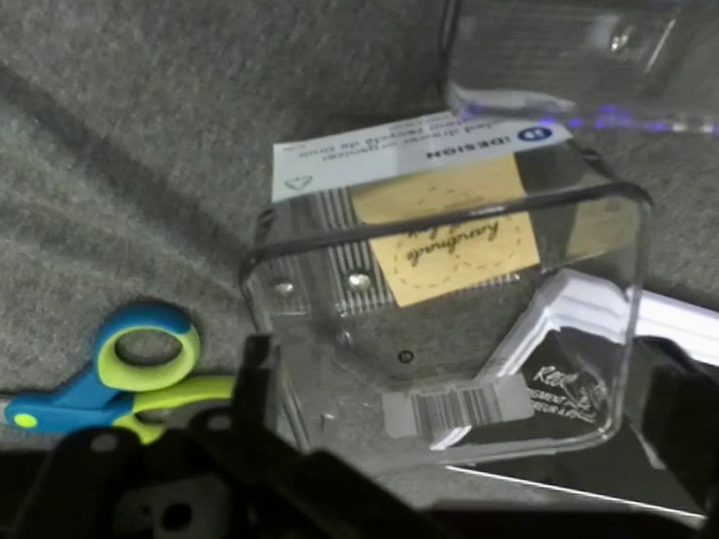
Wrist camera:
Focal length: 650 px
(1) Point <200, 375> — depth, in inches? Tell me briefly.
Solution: 11.3 inches from the camera.
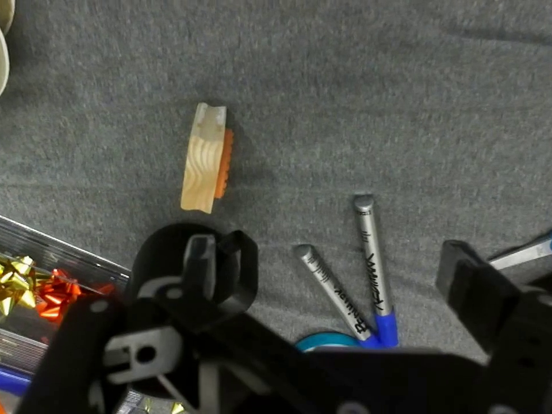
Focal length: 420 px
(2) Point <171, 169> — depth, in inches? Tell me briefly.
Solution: 11.7 inches from the camera.
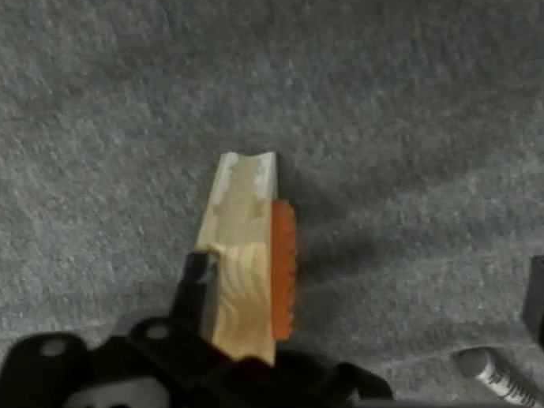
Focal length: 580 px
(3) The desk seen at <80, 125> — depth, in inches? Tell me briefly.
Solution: 7.4 inches from the camera.
